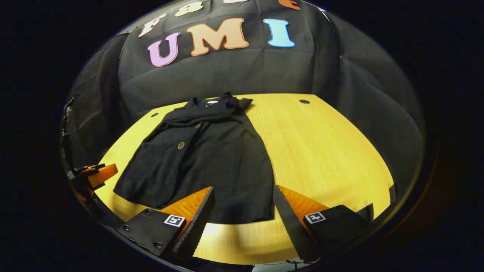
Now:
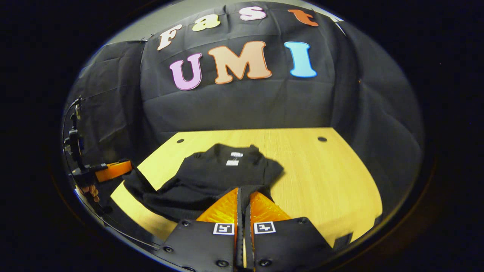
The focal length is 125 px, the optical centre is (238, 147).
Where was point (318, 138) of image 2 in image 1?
[300, 100]
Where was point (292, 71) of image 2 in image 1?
[269, 42]
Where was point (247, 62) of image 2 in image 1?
[224, 35]
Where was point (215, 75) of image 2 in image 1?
[191, 49]
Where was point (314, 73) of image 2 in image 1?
[292, 44]
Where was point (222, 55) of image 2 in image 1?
[199, 31]
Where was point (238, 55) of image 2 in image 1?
[215, 30]
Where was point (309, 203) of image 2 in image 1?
[302, 156]
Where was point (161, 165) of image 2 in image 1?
[134, 139]
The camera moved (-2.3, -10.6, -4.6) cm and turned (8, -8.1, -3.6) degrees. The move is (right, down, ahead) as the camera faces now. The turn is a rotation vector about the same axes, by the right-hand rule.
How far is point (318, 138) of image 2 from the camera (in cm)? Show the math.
Same point in image 1: (300, 100)
Lens distortion: too large to triangulate
Estimated depth: about 53.2 cm
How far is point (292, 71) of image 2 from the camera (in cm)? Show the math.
Same point in image 1: (269, 42)
Lens distortion: too large to triangulate
Estimated depth: about 52.9 cm
